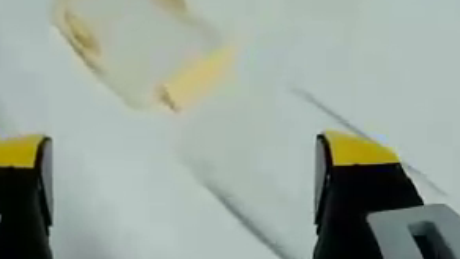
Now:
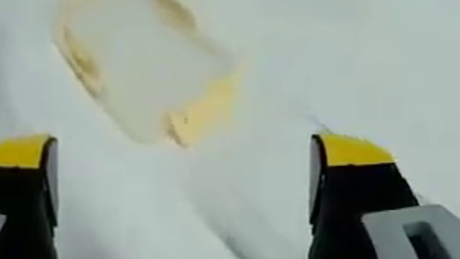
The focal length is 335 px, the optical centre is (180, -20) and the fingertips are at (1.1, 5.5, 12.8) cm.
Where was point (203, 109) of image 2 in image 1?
[195, 79]
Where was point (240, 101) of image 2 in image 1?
[229, 73]
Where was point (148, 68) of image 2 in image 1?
[143, 44]
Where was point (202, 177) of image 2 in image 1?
[195, 138]
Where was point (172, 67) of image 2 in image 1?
[165, 42]
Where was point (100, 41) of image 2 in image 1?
[99, 22]
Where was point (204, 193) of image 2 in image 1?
[197, 153]
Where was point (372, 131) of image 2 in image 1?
[360, 110]
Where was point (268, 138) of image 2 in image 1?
[258, 105]
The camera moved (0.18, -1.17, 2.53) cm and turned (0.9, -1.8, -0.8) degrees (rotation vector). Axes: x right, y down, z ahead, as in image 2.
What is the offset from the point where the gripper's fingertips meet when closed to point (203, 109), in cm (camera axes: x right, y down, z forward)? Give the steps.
In image 1: (195, 79)
Lens distortion: too large to triangulate
Estimated depth ~ 23.6 cm
Right of the camera ~ 1.8 cm
Down from the camera ~ 9.6 cm
From the fingertips = (right, down, depth) - fingertips = (1.8, 9.6, 23.6) - (1.1, 5.5, 12.8) = (0.7, 4.1, 10.8) cm
Would the fingertips close on that exact spot? no
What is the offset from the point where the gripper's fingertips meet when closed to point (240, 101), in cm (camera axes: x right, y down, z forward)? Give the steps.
In image 1: (229, 73)
Lens distortion: too large to triangulate
Estimated depth ~ 24.4 cm
Right of the camera ~ 4.6 cm
Down from the camera ~ 9.3 cm
From the fingertips = (right, down, depth) - fingertips = (4.6, 9.3, 24.4) - (1.1, 5.5, 12.8) = (3.5, 3.8, 11.6) cm
Would the fingertips close on that exact spot? no
